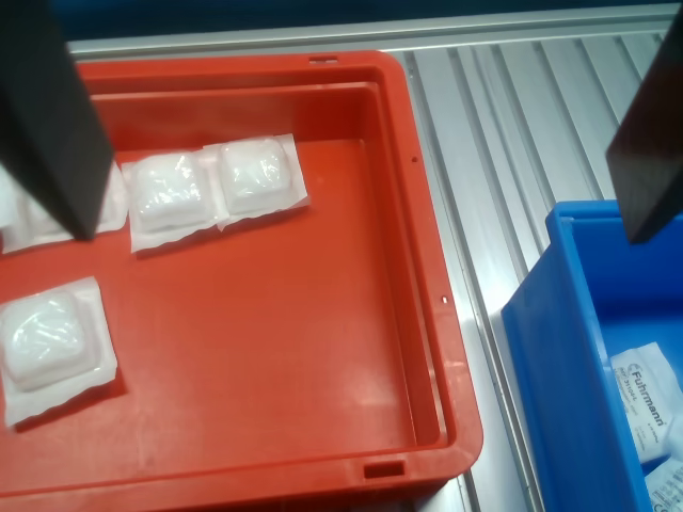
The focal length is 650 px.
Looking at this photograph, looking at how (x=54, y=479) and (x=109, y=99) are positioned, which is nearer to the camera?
(x=54, y=479)

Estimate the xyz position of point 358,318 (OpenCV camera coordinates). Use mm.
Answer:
(11, 49, 459)

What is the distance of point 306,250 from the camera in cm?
48.2

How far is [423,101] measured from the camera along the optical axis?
561 millimetres

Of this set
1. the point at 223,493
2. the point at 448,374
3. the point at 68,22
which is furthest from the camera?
the point at 68,22

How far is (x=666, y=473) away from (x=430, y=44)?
39.7cm

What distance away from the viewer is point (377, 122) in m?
0.477

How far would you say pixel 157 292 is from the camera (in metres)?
0.457

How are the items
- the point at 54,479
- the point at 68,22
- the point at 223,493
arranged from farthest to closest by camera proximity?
the point at 68,22, the point at 54,479, the point at 223,493

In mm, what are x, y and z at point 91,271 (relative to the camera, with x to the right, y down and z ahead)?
(-176, 16, 461)

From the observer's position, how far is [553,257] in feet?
1.253

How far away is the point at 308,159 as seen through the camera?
519mm

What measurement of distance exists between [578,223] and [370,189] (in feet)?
0.593

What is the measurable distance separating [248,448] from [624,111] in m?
0.421

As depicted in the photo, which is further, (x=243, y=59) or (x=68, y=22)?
(x=68, y=22)

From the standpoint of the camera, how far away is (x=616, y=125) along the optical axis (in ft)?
1.840

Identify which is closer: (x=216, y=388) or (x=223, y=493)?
(x=223, y=493)

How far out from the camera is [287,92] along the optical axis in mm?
476

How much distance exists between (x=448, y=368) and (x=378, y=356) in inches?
3.46

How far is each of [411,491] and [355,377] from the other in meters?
0.087

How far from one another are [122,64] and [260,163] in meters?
0.116

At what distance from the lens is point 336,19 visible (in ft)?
2.004

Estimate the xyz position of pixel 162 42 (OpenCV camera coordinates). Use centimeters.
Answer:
(-15.6, -18.0, 57.0)
